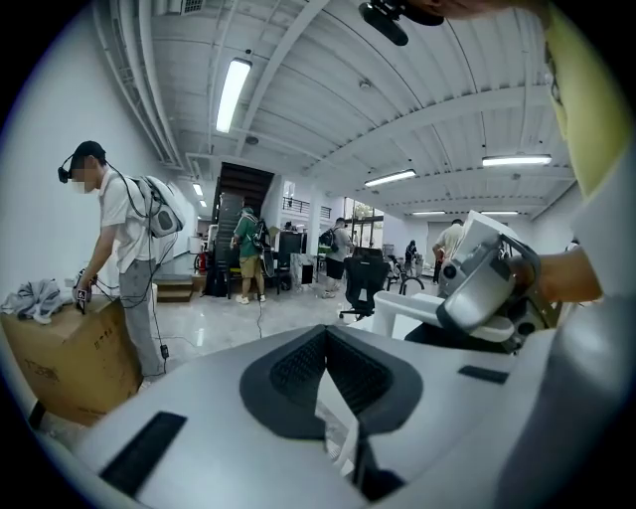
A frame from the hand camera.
The camera sees the spot at (x=395, y=227) at a depth of 486 cm.
The camera depth at the spot at (x=413, y=189) is 359 cm.
From where the picture was taken, the spot at (x=214, y=159) is about 242 cm away.
Seen from the camera, the spot at (x=184, y=290) lies at a depth of 193 cm.
Along the camera's viewing axis, the spot at (x=217, y=290) is 227 cm out.
Comparing the spot at (x=288, y=321) and the spot at (x=346, y=168), the smaller distance from the camera belongs to the spot at (x=288, y=321).
The actual distance between the spot at (x=346, y=168) and the spot at (x=184, y=290) is close to 399 cm.
